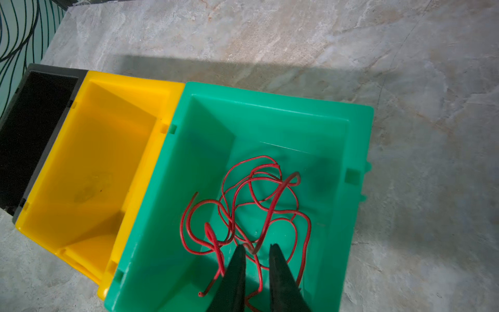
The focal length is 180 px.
Prompt: For the next grasp on the yellow plastic bin located at (84, 200), shift left or shift right?
Response: left

Prompt: Work out whether, in its camera frame, the gripper shifts up or down to point straight at the green plastic bin located at (231, 125).
Response: up

Prompt: how far sideways is the green plastic bin located at (231, 125) from the tool tip
A rough figure will do.
Response: 2cm to the left

Prompt: What's the range from the camera to the yellow plastic bin located at (84, 200)? A rough figure will do.
Response: 17cm

